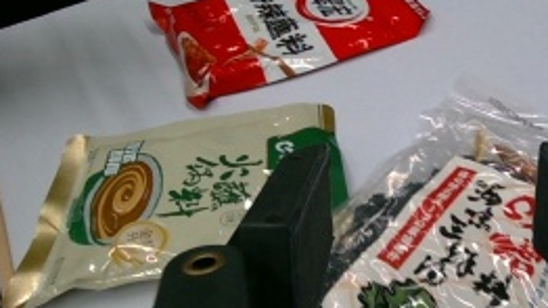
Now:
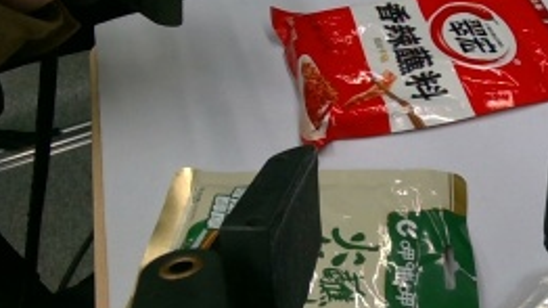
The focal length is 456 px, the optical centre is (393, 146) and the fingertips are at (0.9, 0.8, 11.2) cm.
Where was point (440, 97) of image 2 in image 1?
[307, 51]
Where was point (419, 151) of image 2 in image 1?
[291, 91]
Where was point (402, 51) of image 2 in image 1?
[271, 22]
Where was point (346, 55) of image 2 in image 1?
[221, 30]
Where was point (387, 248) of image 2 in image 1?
[267, 161]
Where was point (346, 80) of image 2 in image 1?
[223, 48]
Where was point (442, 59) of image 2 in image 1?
[306, 24]
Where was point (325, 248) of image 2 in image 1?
[213, 170]
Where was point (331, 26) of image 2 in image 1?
[206, 10]
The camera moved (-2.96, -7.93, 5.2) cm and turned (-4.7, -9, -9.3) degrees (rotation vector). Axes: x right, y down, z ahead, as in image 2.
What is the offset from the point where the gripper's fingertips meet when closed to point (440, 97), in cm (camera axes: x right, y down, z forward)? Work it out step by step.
Match in image 1: (307, 51)
Lens distortion: small
Corrected for the turn = (307, 51) rotated by (4.7, 9, 9.3) degrees = (398, 6)
Disparity in y = 6 - 97 = -91 px
Pixels from centre = 6 - 146 = -140 px
Depth = (focal length * move down - pixels from centre * move ahead) / disparity = (456 * (-7.93) - (-140) * 5.2) / (-91) = (-3616.08 - (-728)) / (-91) = -2888.08 / (-91) = 31.7 cm
Right of the camera = (x - centre x) * depth / focal length = (440 - 393) * 31.7 / 456 = 3.3 cm
Down from the camera = (y - centre y) * depth / focal length = (97 - 146) * 31.7 / 456 = -3.4 cm
From the fingertips = (right, down, depth) - fingertips = (3.3, -3.4, 31.7) - (0.9, 0.8, 11.2) = (2.4, -4.2, 20.5) cm
Would the fingertips close on that exact spot? no
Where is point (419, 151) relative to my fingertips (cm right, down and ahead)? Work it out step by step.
Match in image 1: (291, 91)
Lens distortion: small
Corrected for the turn = (291, 91) rotated by (4.7, 9, 9.3) degrees = (376, 44)
Disparity in y = 44 - 151 = -107 px
Pixels from centre = 44 - 146 = -102 px
Depth = (focal length * move down - pixels from centre * move ahead) / disparity = (456 * (-7.93) - (-102) * 5.2) / (-107) = (-3616.08 - (-530.4)) / (-107) = -3085.68 / (-107) = 28.8 cm
Right of the camera = (x - centre x) * depth / focal length = (419 - 393) * 28.8 / 456 = 1.6 cm
Down from the camera = (y - centre y) * depth / focal length = (151 - 146) * 28.8 / 456 = 0.3 cm
From the fingertips = (right, down, depth) - fingertips = (1.6, 0.3, 28.8) - (0.9, 0.8, 11.2) = (0.7, -0.5, 17.6) cm
Would the fingertips close on that exact spot? no
